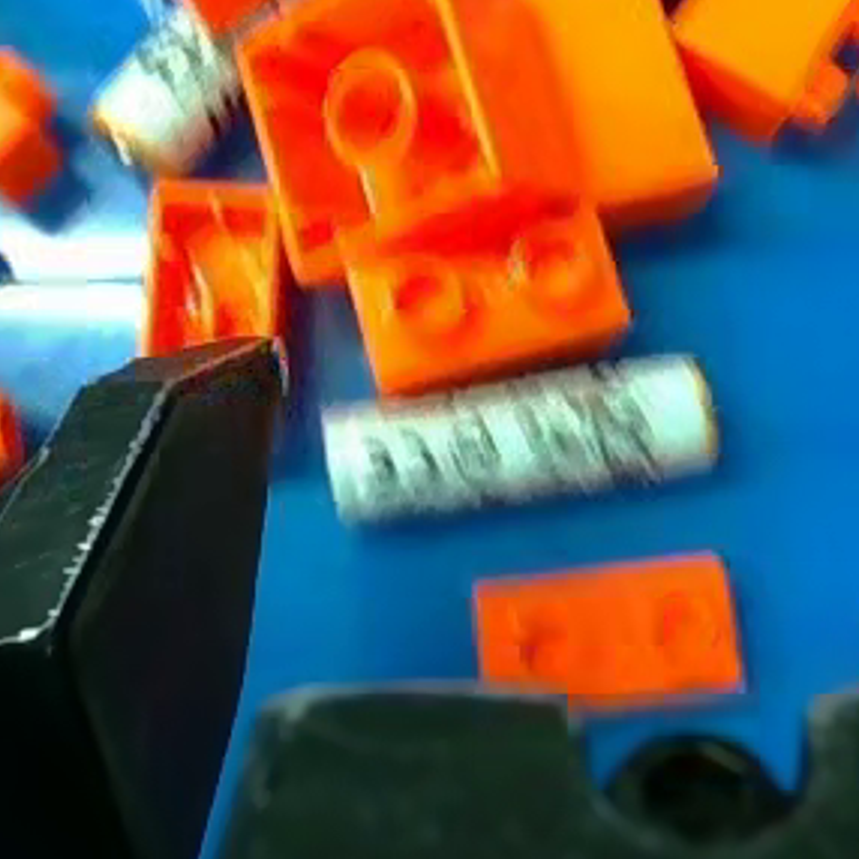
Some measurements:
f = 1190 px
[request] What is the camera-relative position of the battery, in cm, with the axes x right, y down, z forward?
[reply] [0.8, 0.8, 13.9]
